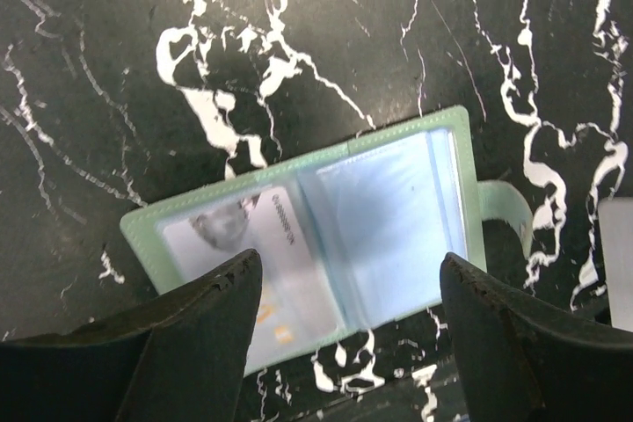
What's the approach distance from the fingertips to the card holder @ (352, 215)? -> Looks like 3.3 cm.
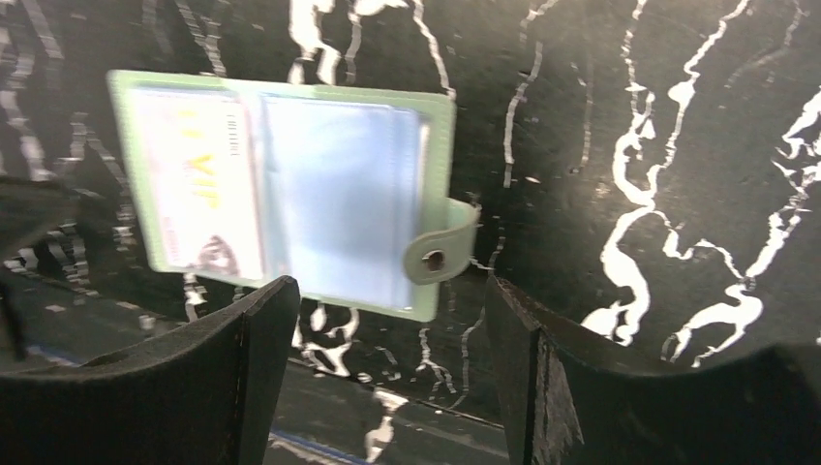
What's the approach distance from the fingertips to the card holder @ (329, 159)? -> Looks like 6.1 cm.
